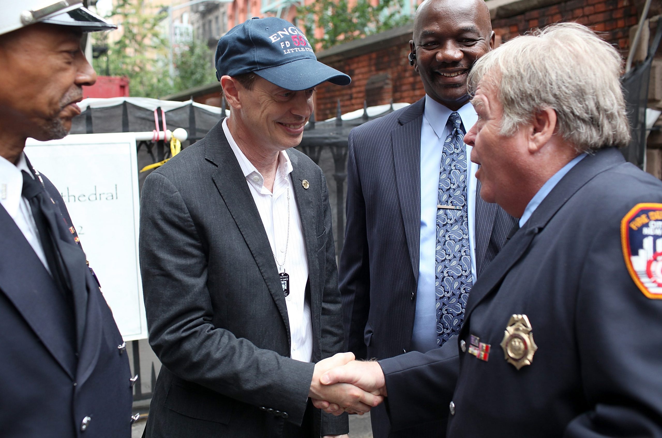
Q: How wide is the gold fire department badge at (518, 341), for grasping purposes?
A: Approximately 4 centimetres
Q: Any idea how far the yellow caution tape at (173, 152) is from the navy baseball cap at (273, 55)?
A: Approximately 79 centimetres
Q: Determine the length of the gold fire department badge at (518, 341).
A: Approximately 7 centimetres
